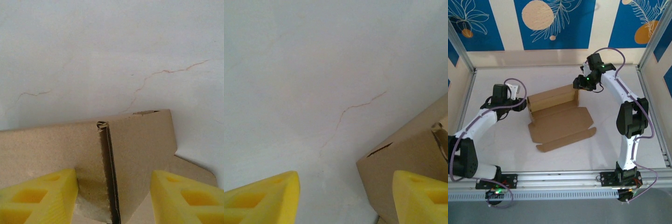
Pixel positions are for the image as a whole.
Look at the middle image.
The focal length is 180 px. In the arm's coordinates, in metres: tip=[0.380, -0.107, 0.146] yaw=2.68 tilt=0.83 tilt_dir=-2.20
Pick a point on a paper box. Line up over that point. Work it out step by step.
Paper box: at (413, 158)
Spot straight below the gripper: (327, 181)
Offset right in the picture ≈ 0.042 m
Offset up in the picture ≈ 0.011 m
Picture right, in the arm's axes = (cos(yaw), sin(yaw)) = (cos(2.68), sin(2.68)) = (-0.895, 0.445)
Picture up, in the arm's axes = (-sin(yaw), cos(yaw)) = (-0.445, -0.895)
Move = offset right × picture right + offset up × picture up = 0.042 × (-0.895, 0.445) + 0.011 × (-0.445, -0.895) = (-0.042, 0.009) m
Target = tip + move = (0.380, -0.107) + (-0.042, 0.009) = (0.338, -0.098) m
Length of the move = √((-0.042)² + 0.009²) = 0.043 m
Lined up to begin with (within 0.02 m)? 0.043 ≥ 0.02, so no
